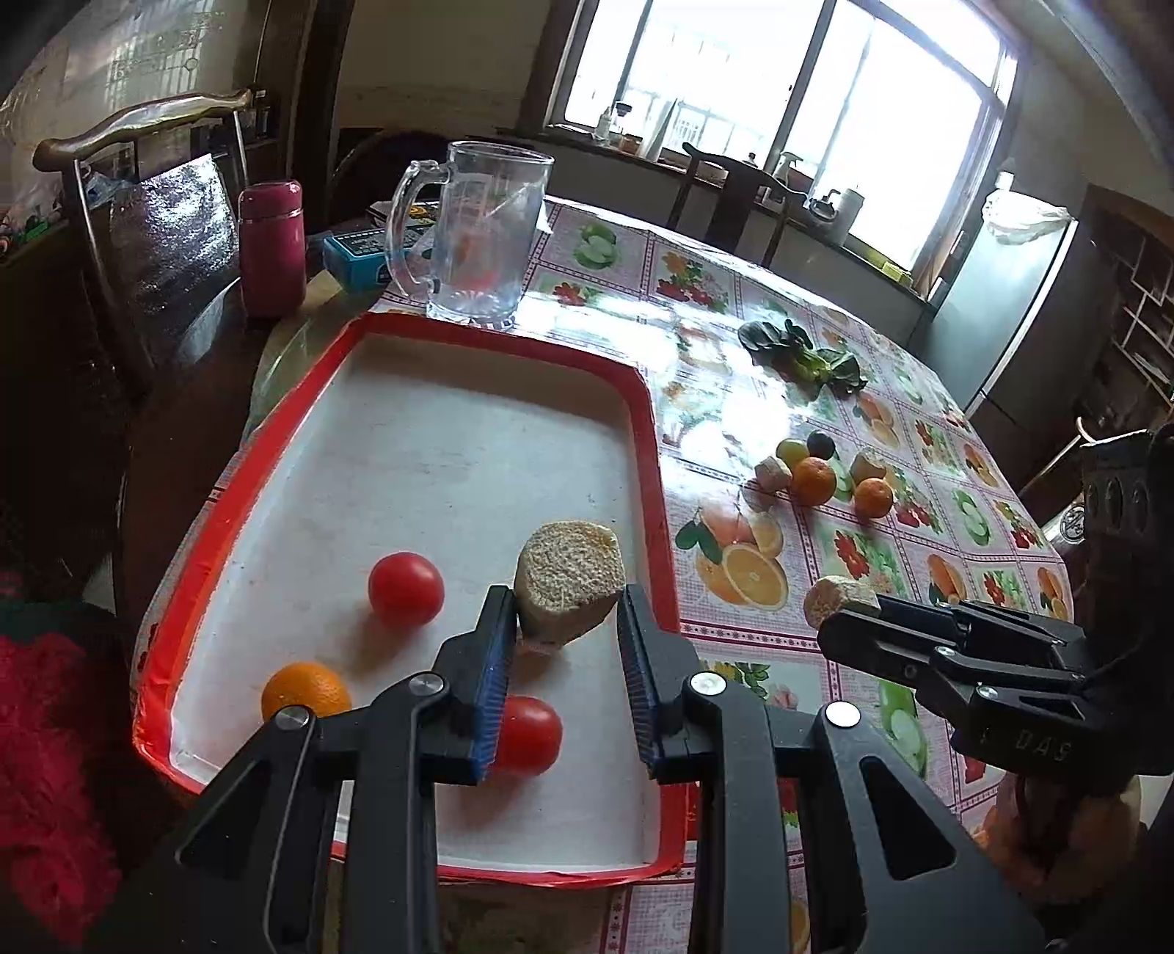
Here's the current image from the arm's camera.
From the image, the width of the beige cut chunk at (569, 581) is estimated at 28 millimetres.
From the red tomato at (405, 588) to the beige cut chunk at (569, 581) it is 86 millimetres.
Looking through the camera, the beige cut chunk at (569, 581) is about 108 millimetres away.
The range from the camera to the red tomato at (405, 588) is 165 millimetres.
